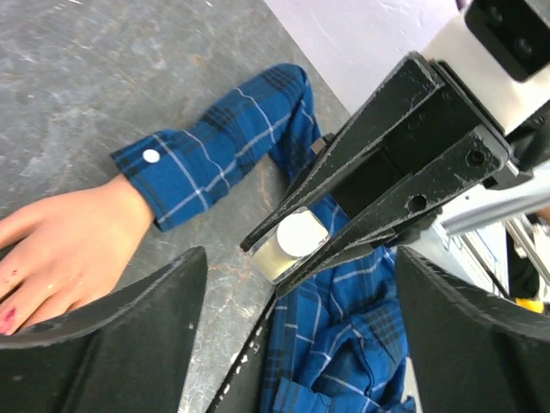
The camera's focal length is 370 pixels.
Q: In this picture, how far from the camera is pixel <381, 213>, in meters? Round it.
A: 0.17 meters
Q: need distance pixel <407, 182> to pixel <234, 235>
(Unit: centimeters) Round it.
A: 28 centimeters
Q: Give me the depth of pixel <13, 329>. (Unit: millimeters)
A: 251 millimeters
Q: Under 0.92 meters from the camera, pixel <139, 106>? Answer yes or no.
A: yes
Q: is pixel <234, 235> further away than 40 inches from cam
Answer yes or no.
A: no
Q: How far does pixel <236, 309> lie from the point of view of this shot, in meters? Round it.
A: 0.39 meters
